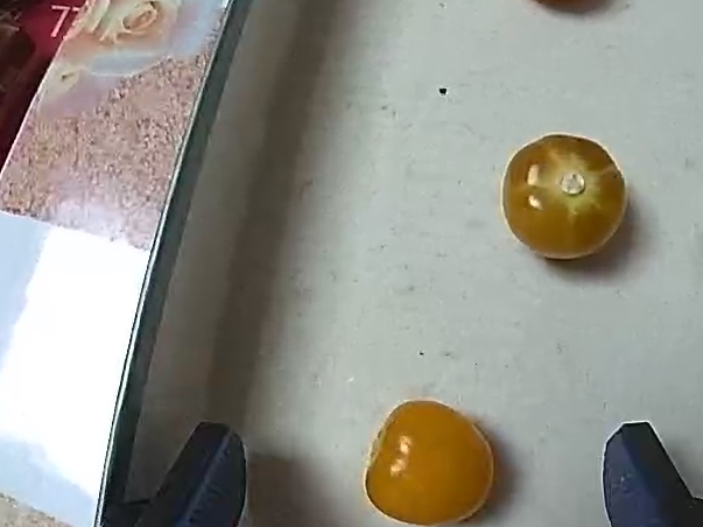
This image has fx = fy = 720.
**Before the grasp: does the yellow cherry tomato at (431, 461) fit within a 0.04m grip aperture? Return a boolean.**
true

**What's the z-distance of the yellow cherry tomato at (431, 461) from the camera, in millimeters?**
113mm

